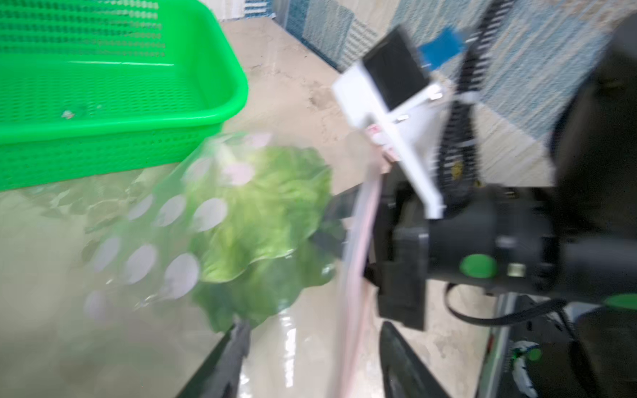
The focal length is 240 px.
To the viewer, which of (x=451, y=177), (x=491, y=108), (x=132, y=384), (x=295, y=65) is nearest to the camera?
(x=451, y=177)

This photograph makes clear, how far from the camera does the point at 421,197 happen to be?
0.429 feet

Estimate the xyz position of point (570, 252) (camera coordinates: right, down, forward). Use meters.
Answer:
(0.117, 0.023, 0.115)

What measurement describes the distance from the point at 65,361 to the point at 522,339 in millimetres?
469

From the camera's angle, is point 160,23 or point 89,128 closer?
point 89,128

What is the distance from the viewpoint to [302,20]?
61.5cm

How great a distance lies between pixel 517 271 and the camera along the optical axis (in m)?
0.124

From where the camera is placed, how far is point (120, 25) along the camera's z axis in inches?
13.31

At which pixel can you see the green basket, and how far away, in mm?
[218, 112], 251 mm

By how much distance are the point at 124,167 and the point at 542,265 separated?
371mm

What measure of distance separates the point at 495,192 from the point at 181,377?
26.1cm

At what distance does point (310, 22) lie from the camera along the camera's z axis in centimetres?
60.1

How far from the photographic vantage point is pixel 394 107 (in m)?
0.123

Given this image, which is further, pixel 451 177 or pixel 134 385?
pixel 134 385

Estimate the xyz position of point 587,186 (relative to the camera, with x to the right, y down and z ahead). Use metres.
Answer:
(0.115, -0.005, 0.106)

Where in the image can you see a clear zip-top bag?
(158, 216)

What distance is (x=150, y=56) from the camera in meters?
0.375

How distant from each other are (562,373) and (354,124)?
0.316 m

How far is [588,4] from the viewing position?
0.326 meters

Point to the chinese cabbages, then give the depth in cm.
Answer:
(263,209), 18.6 cm
